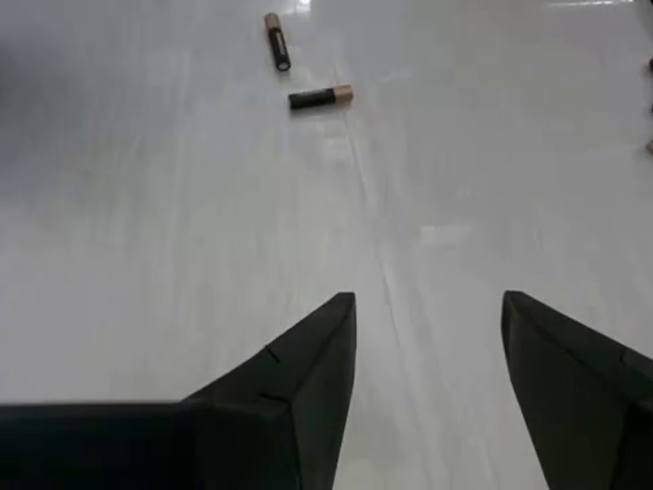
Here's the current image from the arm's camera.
**Question:** You're looking through the wrist camera. How would you move to aim straight at the small dark gold-ended battery at 338,95, in cm?
**Answer:** left 4.6, up 4.5

**Question:** What distance along the pointing axis separates the jaws from the small dark gold-ended battery at 338,95, in cm? Leave out the unit.
**Answer:** 22.2

